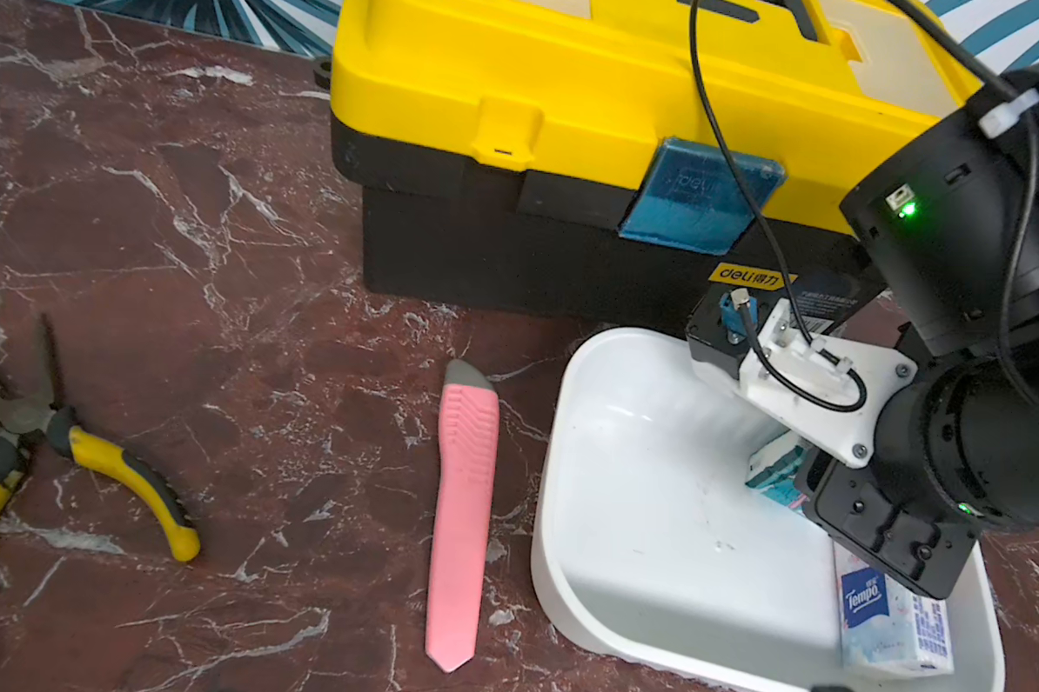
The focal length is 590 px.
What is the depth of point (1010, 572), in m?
0.406
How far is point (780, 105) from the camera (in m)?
0.266
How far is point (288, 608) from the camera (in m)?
0.279
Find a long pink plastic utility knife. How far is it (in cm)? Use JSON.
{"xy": [465, 400], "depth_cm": 34.0}
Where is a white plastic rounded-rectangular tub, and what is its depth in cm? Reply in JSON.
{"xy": [680, 574], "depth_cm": 33.4}
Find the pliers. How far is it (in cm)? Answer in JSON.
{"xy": [30, 418], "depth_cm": 27.7}
